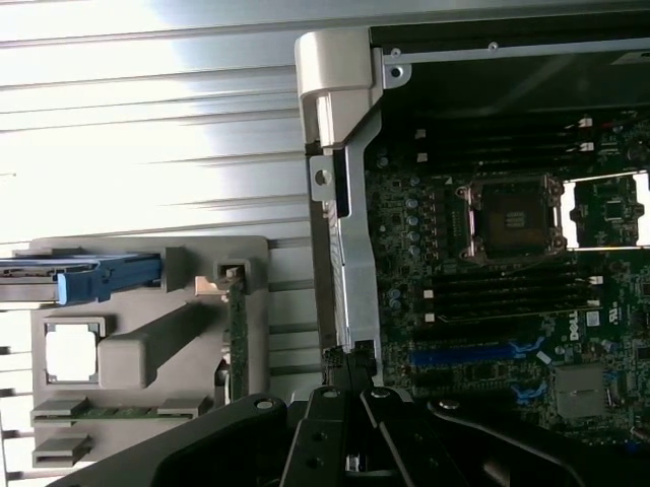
Checking: how far is the grey parts holder @ (143, 350) from my camera right now (centimetres)? 23
Checking: how far is the spot at pixel (644, 276) from my camera right now (centimetres)? 36
Checking: how far is the CPU socket @ (513, 217) from my camera right now (centimetres)? 35
Checking: how far is the spot at pixel (298, 118) from my camera right now (centimetres)? 37
